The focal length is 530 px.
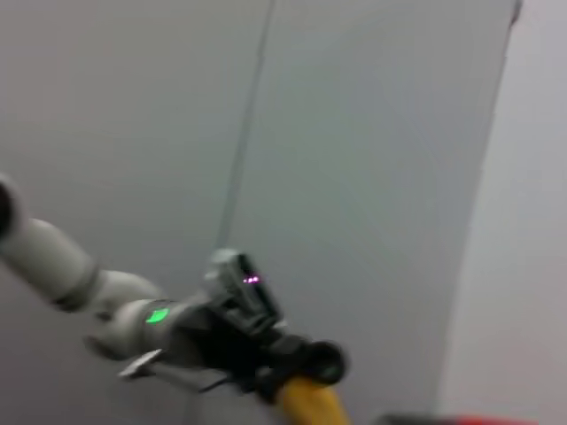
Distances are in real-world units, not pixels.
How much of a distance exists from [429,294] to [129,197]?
47.4cm

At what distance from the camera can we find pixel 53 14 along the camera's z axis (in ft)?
2.166

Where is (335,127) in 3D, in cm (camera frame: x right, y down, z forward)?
(6.7, -12.5, 77.9)

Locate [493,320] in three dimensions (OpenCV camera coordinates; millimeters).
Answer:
(288, 151, 763)

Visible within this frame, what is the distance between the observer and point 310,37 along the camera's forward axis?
75.6 cm

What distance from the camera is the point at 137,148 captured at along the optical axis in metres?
0.702

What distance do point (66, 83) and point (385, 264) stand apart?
0.509 m

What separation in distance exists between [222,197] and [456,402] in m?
0.461

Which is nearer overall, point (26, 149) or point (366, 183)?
point (26, 149)

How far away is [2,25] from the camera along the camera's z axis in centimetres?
64.4

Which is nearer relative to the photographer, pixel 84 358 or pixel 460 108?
pixel 84 358

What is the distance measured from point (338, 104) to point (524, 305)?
37.3cm

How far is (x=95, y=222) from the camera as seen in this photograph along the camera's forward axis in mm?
692

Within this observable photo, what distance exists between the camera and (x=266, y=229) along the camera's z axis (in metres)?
0.763

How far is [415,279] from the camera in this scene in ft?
2.740

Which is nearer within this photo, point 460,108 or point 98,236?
point 98,236

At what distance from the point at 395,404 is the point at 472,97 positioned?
0.489 metres

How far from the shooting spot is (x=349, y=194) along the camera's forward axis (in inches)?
31.35

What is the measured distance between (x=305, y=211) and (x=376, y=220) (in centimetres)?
11.4

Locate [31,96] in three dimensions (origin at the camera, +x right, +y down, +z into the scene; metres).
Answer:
(-0.314, -0.144, 0.660)

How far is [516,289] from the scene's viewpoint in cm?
73.1
